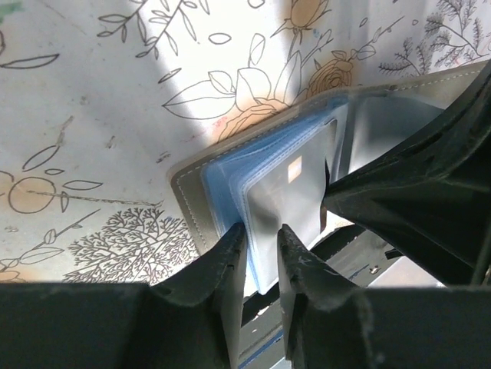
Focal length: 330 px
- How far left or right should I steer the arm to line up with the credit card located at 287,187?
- Right: 1.2 cm
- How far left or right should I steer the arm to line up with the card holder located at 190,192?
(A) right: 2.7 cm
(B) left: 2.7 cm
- B
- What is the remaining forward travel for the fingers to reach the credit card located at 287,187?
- 1.2 cm
